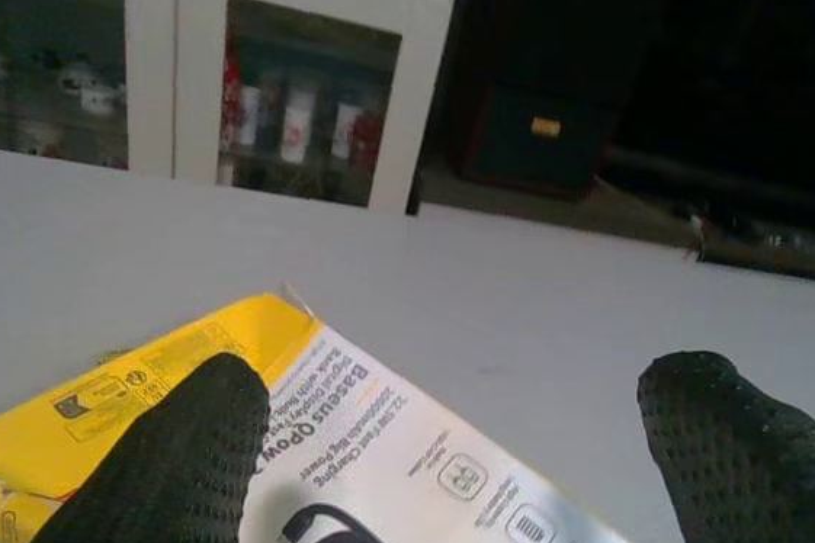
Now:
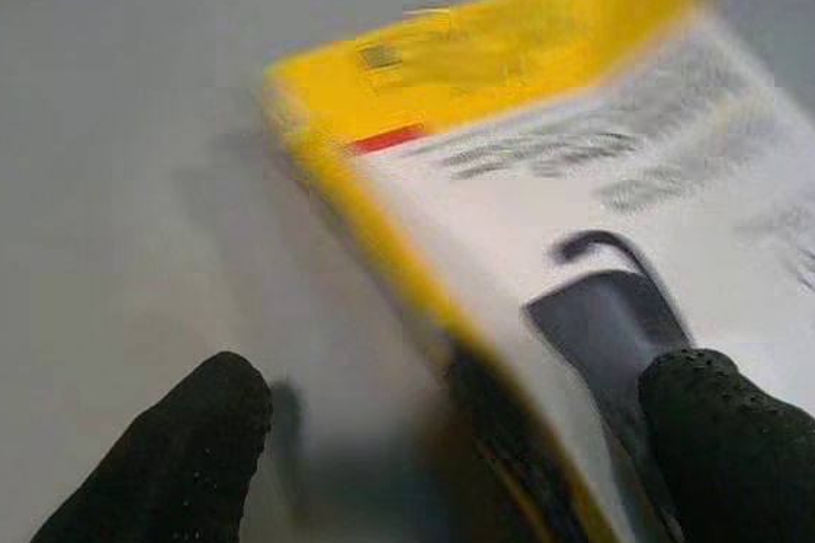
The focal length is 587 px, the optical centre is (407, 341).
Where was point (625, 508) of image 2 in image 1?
out of view
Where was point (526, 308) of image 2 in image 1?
moved
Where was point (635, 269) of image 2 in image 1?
moved
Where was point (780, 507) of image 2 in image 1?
on the gripper
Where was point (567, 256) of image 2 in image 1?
moved
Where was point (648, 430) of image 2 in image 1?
on the gripper
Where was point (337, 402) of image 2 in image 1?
out of view
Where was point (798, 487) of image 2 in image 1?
on the gripper
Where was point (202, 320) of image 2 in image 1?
out of view
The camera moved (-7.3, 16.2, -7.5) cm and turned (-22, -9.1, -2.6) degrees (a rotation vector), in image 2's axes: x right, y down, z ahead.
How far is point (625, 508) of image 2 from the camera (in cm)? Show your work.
Match in image 1: out of view, so can't triangulate
Depth ≈ 8.7 cm
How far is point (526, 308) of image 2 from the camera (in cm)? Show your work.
Match in image 1: it moved, so can't triangulate
Depth ≈ 10.5 cm
